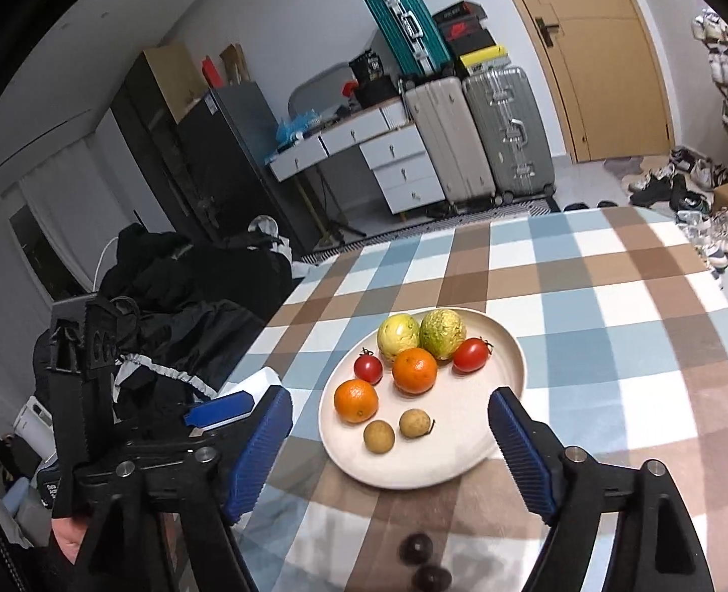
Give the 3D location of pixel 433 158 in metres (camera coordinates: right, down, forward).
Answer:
(0.365, -0.758, 1.539)

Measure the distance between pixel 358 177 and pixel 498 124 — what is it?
113.3cm

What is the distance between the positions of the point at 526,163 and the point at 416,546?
66.47 inches

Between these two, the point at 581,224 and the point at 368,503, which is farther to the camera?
the point at 581,224

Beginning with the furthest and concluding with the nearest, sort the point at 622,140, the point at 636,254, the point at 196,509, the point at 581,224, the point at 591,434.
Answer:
the point at 622,140, the point at 581,224, the point at 636,254, the point at 591,434, the point at 196,509

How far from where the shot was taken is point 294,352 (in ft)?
1.458

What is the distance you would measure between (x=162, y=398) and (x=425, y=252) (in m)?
0.722

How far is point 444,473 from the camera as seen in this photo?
0.194 metres

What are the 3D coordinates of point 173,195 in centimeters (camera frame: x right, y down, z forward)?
(-177.2, -93.7, 234.6)

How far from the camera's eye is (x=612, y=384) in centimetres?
18.6

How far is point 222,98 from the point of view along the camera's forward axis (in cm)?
162.4

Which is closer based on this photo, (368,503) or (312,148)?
(368,503)

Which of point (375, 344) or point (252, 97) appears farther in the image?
point (252, 97)

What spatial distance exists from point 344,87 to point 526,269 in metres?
1.909

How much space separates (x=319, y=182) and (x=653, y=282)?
2263 millimetres

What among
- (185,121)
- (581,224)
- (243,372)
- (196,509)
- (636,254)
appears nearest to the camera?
(196,509)

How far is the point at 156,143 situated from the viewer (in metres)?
2.039

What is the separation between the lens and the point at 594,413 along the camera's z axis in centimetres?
17.7

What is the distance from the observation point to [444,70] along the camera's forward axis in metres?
1.267

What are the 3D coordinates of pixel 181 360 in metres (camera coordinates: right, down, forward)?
(-0.454, 0.150, 0.655)

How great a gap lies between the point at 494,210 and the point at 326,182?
128.3 cm

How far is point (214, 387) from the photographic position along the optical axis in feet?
2.184

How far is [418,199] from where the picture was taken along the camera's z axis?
174.4cm
